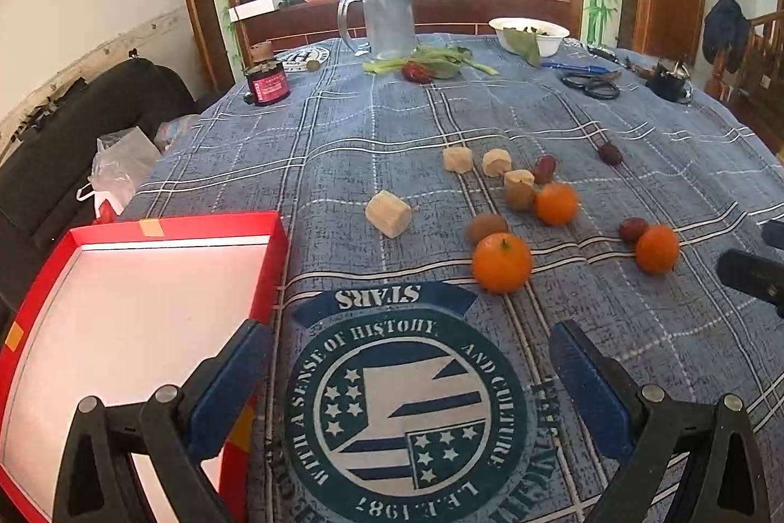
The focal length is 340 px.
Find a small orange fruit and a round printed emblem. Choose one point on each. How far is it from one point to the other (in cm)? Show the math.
Small orange fruit: pixel (502, 256), depth ≈ 17.3 cm
Round printed emblem: pixel (406, 417), depth ≈ 13.9 cm
Offset in the image plane ≈ 8.9 cm
Depth offset = 17.3 - 13.9 = 3.4 cm
Straight-line distance = sqrt(offset in the image plane^2 + depth offset^2) = sqrt(8.9^2 + 3.4^2) = 9.5 cm
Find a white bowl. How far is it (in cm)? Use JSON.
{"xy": [547, 43], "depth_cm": 47.9}
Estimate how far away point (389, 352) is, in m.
0.165
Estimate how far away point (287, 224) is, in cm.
23.8
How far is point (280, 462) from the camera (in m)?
0.119
